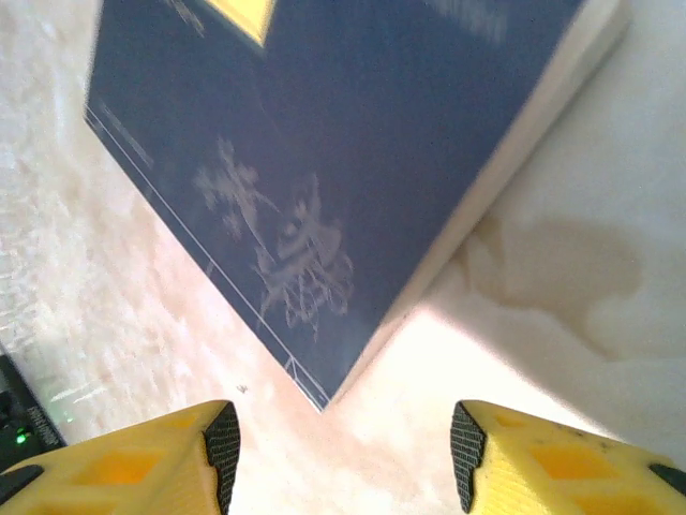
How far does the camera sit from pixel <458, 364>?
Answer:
about 11.5cm
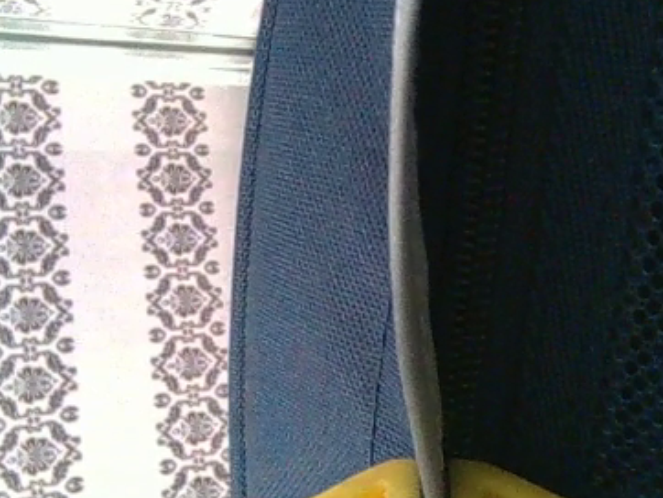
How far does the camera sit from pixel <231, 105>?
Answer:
about 76.0cm
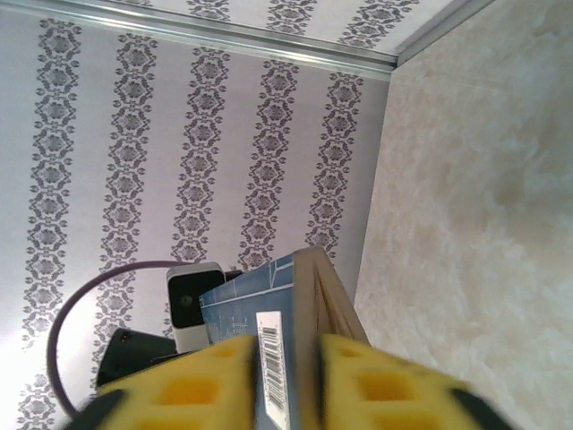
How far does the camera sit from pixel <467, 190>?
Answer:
about 38.2cm
